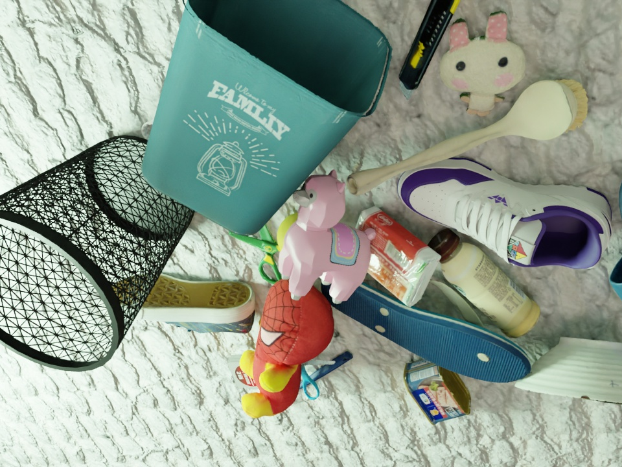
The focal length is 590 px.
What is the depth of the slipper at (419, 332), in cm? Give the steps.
Edges: (346, 301), (528, 374)
Real size across the line of sight ~ 26.1 cm
Size in the image = sqrt((528 - 346)**2 + (374 - 301)**2) = 196 px
Distance = focal length * real size / size in the image = 590 * 26.1 / 196 = 78.6 cm
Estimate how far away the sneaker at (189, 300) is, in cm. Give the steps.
Edges: (145, 300), (255, 311)
Real size across the line of sight ~ 16.5 cm
Size in the image = sqrt((255 - 145)**2 + (311 - 300)**2) = 111 px
Distance = focal length * real size / size in the image = 590 * 16.5 / 111 = 87.7 cm
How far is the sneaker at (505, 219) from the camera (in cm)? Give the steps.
Edges: (396, 188), (609, 239)
Real size across the line of sight ~ 24.5 cm
Size in the image = sqrt((609 - 396)**2 + (239 - 188)**2) = 219 px
Distance = focal length * real size / size in the image = 590 * 24.5 / 219 = 66.0 cm
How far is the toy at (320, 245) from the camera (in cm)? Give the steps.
Edges: (332, 170), (302, 297)
Real size across the line of sight ~ 15.4 cm
Size in the image = sqrt((332 - 302)**2 + (297 - 170)**2) = 130 px
Distance = focal length * real size / size in the image = 590 * 15.4 / 130 = 69.9 cm
